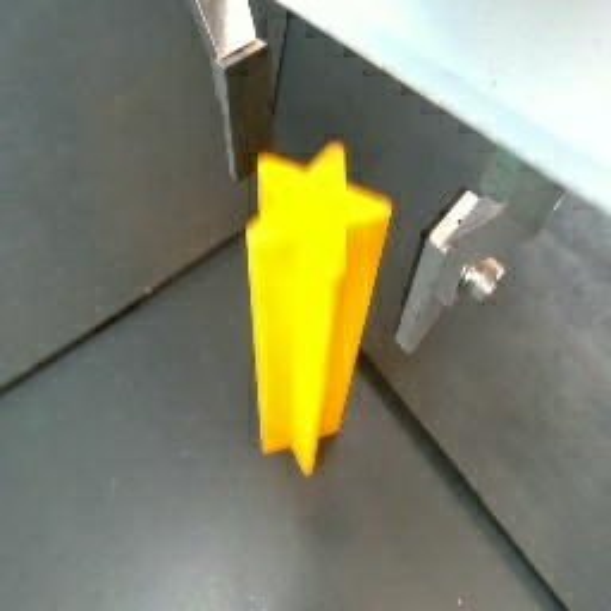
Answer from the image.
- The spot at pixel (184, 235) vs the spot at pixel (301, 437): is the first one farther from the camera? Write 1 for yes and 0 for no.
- 1
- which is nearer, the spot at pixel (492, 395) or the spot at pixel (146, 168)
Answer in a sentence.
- The spot at pixel (492, 395) is closer to the camera.
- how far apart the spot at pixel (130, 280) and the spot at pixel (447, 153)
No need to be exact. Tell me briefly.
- Just about 242 millimeters.
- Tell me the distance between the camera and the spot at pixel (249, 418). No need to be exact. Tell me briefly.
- Roughly 259 millimeters from the viewpoint.
